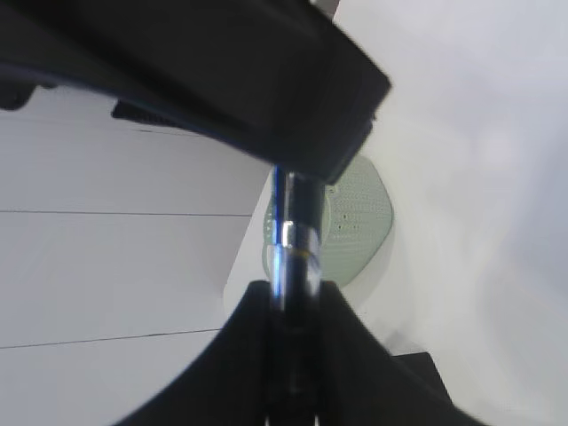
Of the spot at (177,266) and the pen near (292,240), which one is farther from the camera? spot at (177,266)
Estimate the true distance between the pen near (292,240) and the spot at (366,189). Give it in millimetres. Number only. 432
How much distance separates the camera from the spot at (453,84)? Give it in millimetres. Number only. 431
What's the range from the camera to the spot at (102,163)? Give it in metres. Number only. 1.404
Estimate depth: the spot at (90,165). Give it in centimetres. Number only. 138.4
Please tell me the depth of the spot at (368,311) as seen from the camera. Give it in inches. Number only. 22.1
